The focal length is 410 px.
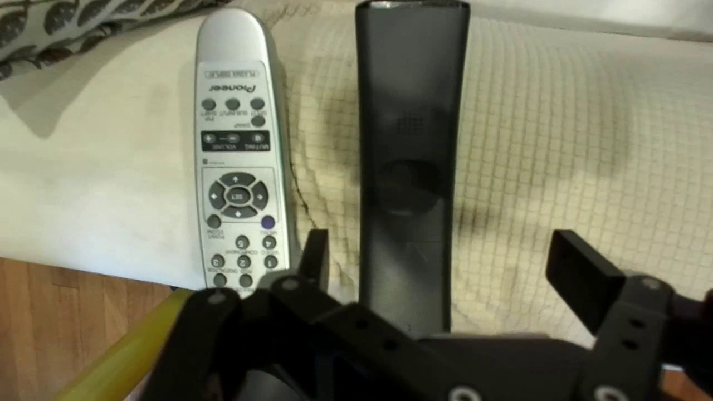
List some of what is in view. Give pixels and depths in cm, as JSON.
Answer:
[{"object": "armrest", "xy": [117, 206], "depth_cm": 24.0}, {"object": "silver remote", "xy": [239, 162], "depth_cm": 20.5}, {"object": "black remote", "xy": [410, 140], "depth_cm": 19.3}]

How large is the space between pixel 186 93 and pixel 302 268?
0.153 m

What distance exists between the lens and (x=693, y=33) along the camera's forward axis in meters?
0.364

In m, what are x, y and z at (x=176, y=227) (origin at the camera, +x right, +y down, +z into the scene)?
(-0.108, 0.015, 0.241)

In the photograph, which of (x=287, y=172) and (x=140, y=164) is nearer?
(x=287, y=172)

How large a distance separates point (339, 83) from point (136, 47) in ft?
0.404

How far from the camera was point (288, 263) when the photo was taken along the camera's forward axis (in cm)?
21.4

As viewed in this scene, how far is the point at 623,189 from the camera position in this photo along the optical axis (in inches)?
8.39

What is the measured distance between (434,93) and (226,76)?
0.100m

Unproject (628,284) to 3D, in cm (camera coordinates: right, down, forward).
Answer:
(7.6, 2.4, 11.6)

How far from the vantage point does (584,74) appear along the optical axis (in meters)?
0.236

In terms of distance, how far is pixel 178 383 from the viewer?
0.265 feet

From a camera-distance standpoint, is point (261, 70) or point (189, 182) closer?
point (261, 70)

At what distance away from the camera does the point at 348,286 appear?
23.1 cm

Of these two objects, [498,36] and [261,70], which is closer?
[261,70]

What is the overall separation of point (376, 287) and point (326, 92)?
10.8cm

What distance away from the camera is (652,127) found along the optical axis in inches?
8.67

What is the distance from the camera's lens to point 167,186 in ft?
0.760
